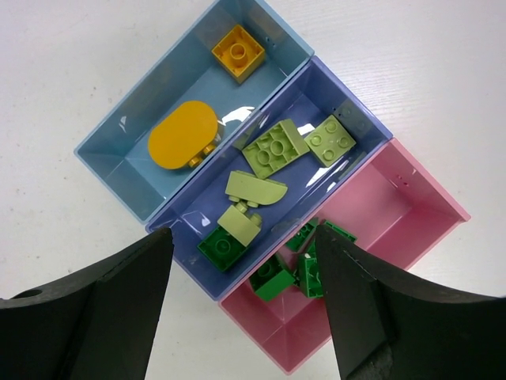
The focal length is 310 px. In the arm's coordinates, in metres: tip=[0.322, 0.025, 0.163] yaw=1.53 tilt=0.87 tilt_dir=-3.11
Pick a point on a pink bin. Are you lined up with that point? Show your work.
Pink bin: at (419, 206)
Where the gripper would land if it went straight down: (259, 213)
Offset right in the image ~ 0.132 m
Offset up in the image ~ 0.005 m
Image right, in the arm's axes = (cos(yaw), sin(yaw)) = (cos(1.53), sin(1.53)) = (0.041, 0.999)
Image up, in the arm's axes = (-sin(yaw), cos(yaw)) = (-0.999, 0.041)
Move = offset right * image right + offset up * image up = 0.132 * (0.041, 0.999) + 0.005 * (-0.999, 0.041) = (0.000, 0.132) m
Target = tip + move = (0.322, 0.025) + (0.000, 0.132) = (0.322, 0.157) m
Distance to move = sqrt(0.000**2 + 0.132**2) = 0.132 m
Lined up (within 0.02 m)? 0.132 >= 0.02, so no
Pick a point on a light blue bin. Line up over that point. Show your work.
Light blue bin: at (107, 154)
Where the gripper would land if it went straight down: (259, 213)
Offset right in the image ~ -0.125 m
Offset up in the image ~ 0.051 m
Image right, in the arm's axes = (cos(yaw), sin(yaw)) = (cos(1.53), sin(1.53)) = (0.041, 0.999)
Image up, in the arm's axes = (-sin(yaw), cos(yaw)) = (-0.999, 0.041)
Move = offset right * image right + offset up * image up = -0.125 * (0.041, 0.999) + 0.051 * (-0.999, 0.041) = (-0.056, -0.123) m
Target = tip + move = (0.322, 0.025) + (-0.056, -0.123) = (0.266, -0.098) m
Distance to move = sqrt((-0.056)**2 + (-0.123)**2) = 0.135 m
Lined up before the move (within 0.02 m)? 0.135 >= 0.02, so no
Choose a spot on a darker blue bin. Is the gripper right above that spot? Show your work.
Darker blue bin: at (360, 119)
Where the gripper would land if it went straight down: (259, 213)
Offset right in the image ~ 0.072 m
Offset up in the image ~ 0.069 m
Image right, in the arm's axes = (cos(yaw), sin(yaw)) = (cos(1.53), sin(1.53)) = (0.041, 0.999)
Image up, in the arm's axes = (-sin(yaw), cos(yaw)) = (-0.999, 0.041)
Move = offset right * image right + offset up * image up = 0.072 * (0.041, 0.999) + 0.069 * (-0.999, 0.041) = (-0.066, 0.075) m
Target = tip + move = (0.322, 0.025) + (-0.066, 0.075) = (0.256, 0.100) m
Distance to move = sqrt((-0.066)**2 + 0.075**2) = 0.100 m
Lined up (within 0.02 m)? 0.100 >= 0.02, so no
